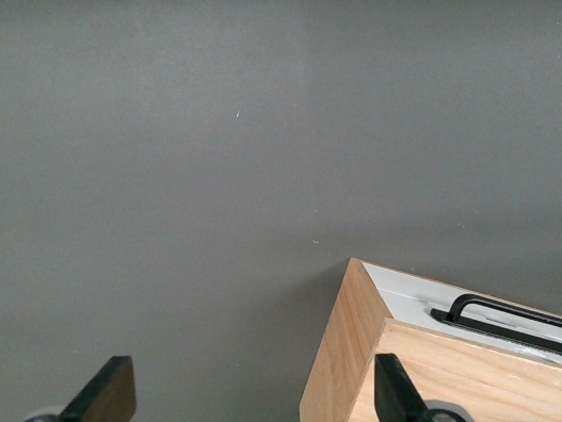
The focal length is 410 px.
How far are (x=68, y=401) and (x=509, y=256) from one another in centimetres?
70.9

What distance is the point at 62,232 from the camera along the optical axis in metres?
0.587

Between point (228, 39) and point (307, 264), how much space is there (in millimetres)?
321

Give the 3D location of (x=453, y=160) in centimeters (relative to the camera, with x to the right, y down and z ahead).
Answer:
(23.7, -6.9, 56.7)

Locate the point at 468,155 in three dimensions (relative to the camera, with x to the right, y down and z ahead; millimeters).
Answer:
(257, -76, 565)

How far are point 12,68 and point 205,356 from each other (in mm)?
480

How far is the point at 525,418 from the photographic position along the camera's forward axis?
40.3cm

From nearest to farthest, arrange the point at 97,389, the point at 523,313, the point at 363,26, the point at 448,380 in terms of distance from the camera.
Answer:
the point at 97,389
the point at 448,380
the point at 523,313
the point at 363,26

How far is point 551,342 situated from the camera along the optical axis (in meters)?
0.452

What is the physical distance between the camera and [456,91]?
1.804ft

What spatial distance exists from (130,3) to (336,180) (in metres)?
0.349

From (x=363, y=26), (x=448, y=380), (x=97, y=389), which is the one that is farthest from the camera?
(x=363, y=26)

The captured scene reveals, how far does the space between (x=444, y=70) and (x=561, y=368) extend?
0.374 metres

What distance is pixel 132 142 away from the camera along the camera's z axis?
0.563 metres

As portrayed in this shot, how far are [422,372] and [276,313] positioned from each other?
10.24 inches

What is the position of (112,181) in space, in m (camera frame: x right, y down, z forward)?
(-0.233, -0.040, 0.573)

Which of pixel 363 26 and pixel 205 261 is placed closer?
pixel 363 26

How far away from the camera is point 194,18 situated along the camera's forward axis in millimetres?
534

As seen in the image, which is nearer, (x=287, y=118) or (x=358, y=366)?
(x=358, y=366)

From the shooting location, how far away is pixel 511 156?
56.5cm

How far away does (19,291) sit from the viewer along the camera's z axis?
604 millimetres

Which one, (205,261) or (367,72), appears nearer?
(367,72)

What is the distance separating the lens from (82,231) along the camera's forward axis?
587 millimetres
